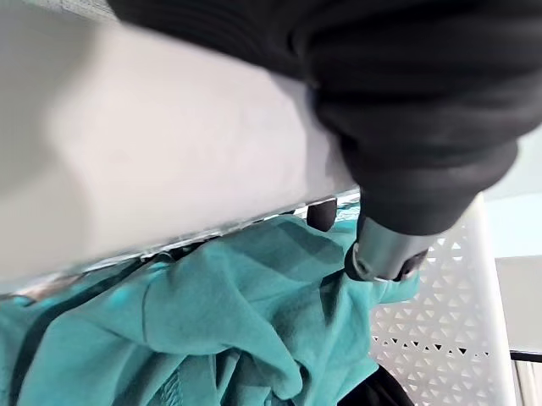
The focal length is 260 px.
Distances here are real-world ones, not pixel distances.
What's the as-the-crow-flies distance from pixel <322, 358> to pixel <418, 372>? No need to be exact.
Answer: ~105mm
80mm: is pixel <322, 358> farther than that from the camera?
Answer: Yes
Depth of pixel <418, 372> from the viewer? No need to be exact.
Answer: ~177mm
Compare pixel <54, 386> with pixel <474, 266>: which one is closer to the camera?
Answer: Pixel <54, 386>
